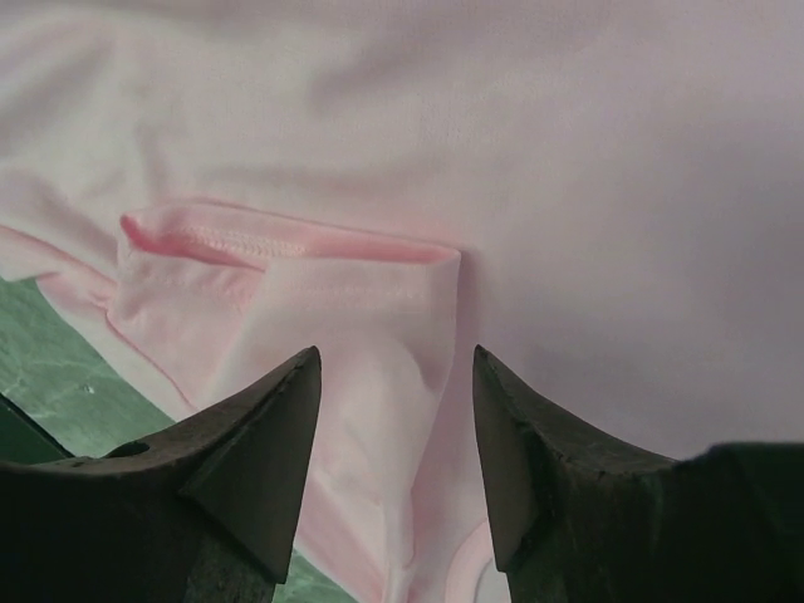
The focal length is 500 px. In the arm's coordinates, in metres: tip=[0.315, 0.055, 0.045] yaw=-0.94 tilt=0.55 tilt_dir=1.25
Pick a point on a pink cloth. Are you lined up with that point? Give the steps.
Pink cloth: at (601, 150)
Spot straight below the gripper: (420, 325)
Offset right in the picture ~ 0.049 m
Offset up in the picture ~ 0.059 m
Picture right, in the arm's axes = (cos(yaw), sin(yaw)) = (cos(-0.94), sin(-0.94)) = (0.590, -0.808)
Picture up, in the arm's axes = (-sin(yaw), cos(yaw)) = (0.808, 0.590)
Move = offset right * picture right + offset up * picture up = 0.049 * (0.590, -0.808) + 0.059 * (0.808, 0.590) = (0.077, -0.005) m
Target = tip + move = (0.315, 0.055) + (0.077, -0.005) = (0.392, 0.050) m
Distance to move = sqrt(0.077**2 + (-0.005)**2) = 0.077 m
Lined up (within 0.02 m)? 0.077 >= 0.02, so no
